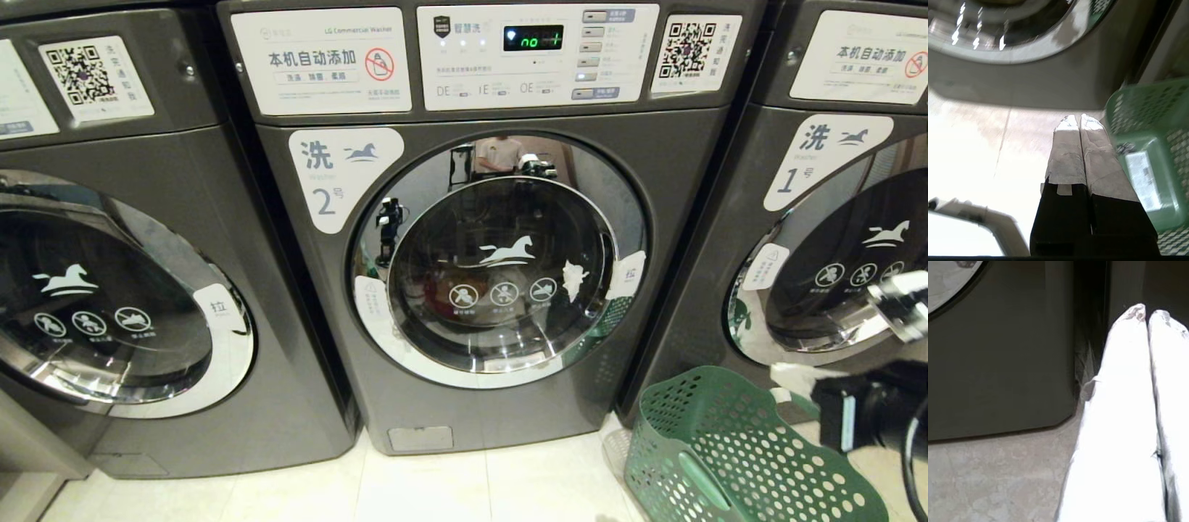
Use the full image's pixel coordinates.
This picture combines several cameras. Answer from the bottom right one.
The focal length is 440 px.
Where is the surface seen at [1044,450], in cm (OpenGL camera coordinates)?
(-2.7, -11.3, -89.5)

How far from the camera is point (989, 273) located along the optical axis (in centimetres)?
61.3

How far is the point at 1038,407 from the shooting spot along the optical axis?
0.855 m

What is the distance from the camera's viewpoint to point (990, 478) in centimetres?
86.3

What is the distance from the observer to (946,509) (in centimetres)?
82.9

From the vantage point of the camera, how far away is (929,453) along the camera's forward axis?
35.49 inches

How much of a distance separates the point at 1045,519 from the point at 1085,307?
37.6cm

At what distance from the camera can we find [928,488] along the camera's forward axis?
856 mm

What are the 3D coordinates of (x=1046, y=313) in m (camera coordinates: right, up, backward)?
(-0.019, 0.121, -0.685)

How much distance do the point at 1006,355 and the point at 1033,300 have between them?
115mm

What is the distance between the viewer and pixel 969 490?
0.849 metres

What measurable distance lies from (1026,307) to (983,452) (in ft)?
1.134

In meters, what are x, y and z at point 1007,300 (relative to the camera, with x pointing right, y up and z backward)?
(-0.075, 0.133, -0.653)

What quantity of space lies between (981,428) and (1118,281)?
400mm

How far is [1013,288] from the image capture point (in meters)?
0.640

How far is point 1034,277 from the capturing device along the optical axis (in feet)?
2.069
